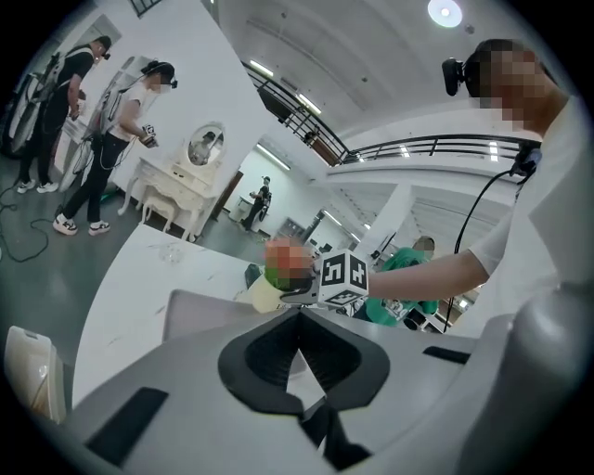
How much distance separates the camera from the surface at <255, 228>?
About 427 cm from the camera.
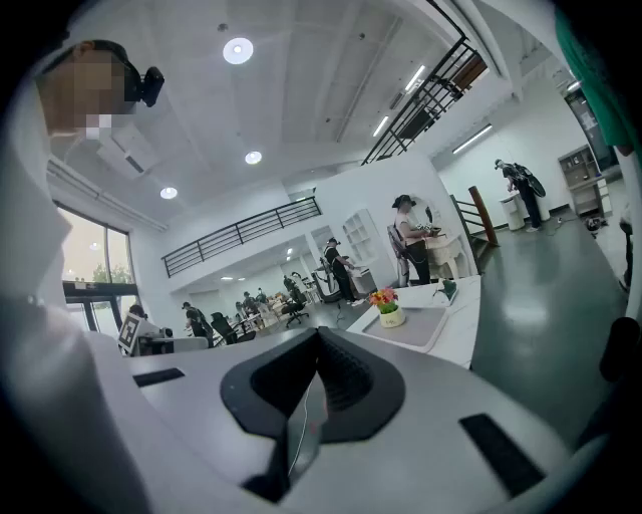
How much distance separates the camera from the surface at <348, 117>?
About 485 cm from the camera.
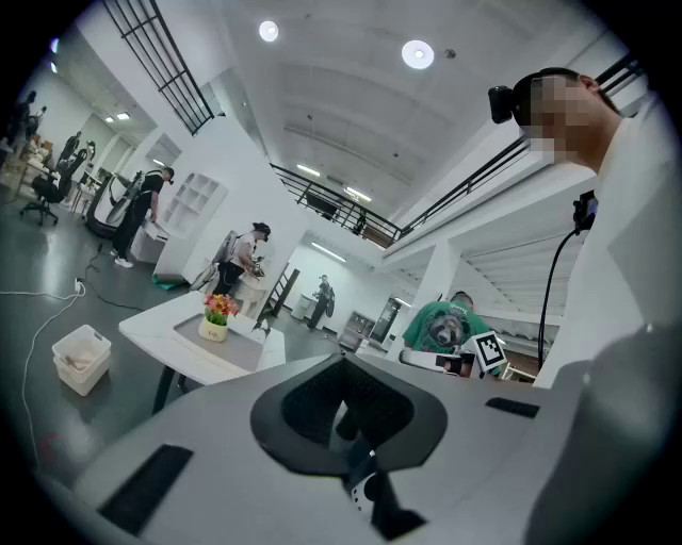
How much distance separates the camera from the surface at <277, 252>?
About 248 cm from the camera.
